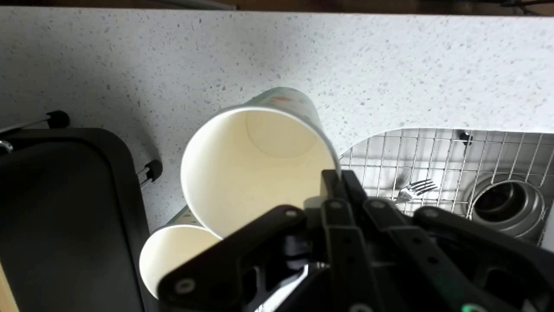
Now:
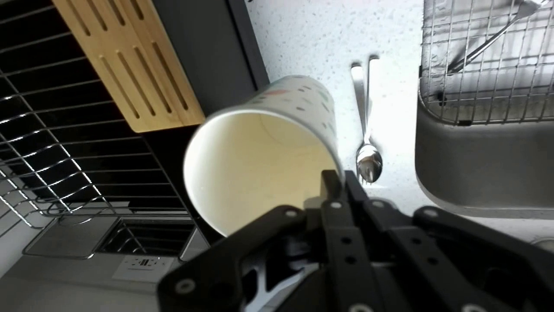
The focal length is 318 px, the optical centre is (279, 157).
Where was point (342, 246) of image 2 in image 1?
on the gripper
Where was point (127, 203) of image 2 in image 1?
out of view
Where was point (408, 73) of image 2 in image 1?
hidden
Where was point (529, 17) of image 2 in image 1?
[407, 201]
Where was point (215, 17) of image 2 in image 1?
[96, 224]
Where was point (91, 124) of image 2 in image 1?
out of view
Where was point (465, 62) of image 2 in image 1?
hidden
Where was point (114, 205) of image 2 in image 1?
out of view
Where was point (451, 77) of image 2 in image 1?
hidden
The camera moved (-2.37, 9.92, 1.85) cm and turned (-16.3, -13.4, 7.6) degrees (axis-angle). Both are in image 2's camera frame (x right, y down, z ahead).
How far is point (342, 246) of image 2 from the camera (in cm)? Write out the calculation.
Same point in image 1: it moves with the camera, so can't triangulate
Estimated depth ≈ 9.4 cm
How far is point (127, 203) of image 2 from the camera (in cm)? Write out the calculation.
Same point in image 1: out of view, so can't triangulate
Estimated depth ≈ 48.6 cm
